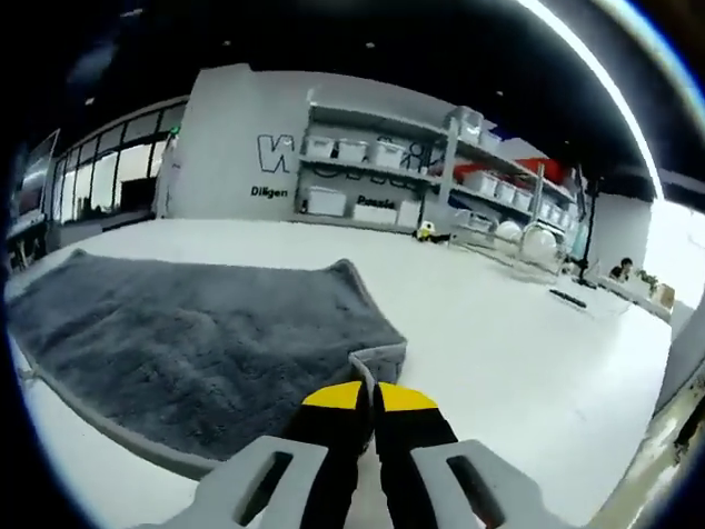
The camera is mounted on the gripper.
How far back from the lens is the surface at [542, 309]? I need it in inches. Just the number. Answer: 13.0
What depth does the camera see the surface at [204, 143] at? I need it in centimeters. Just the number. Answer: 213.7
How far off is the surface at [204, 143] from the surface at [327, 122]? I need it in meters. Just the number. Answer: 1.516
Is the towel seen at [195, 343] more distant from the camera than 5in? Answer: Yes
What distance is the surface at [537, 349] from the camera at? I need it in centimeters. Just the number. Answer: 19.9
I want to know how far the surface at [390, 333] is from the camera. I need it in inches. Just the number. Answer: 8.4
